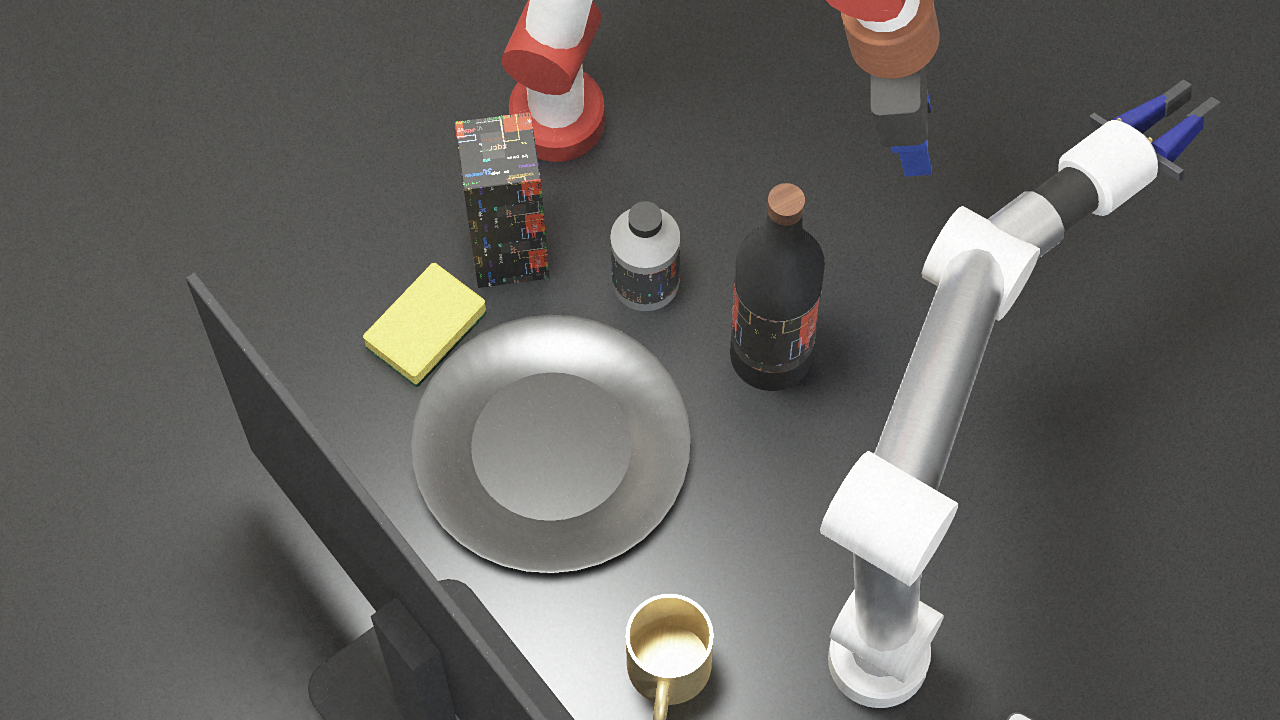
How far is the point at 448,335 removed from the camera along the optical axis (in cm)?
231.7

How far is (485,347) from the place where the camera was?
2327 millimetres

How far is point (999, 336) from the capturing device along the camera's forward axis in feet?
7.687

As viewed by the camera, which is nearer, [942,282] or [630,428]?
[942,282]

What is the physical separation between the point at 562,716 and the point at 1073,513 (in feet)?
1.614

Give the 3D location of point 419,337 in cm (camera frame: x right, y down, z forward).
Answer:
(-20.1, -2.1, 231.6)

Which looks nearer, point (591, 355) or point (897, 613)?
point (897, 613)

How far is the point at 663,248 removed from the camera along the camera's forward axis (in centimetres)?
227.0

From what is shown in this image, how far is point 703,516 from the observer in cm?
227.2

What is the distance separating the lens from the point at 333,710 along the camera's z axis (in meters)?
2.190

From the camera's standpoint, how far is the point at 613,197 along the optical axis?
240.5 centimetres

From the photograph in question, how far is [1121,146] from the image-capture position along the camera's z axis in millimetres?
2083

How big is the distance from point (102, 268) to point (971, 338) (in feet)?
2.896

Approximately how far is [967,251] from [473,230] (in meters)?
0.473

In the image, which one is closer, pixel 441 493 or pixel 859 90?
pixel 441 493

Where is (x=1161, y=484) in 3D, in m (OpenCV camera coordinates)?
(0.468, 0.112, 2.282)

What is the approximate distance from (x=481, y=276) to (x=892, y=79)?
47.8 cm
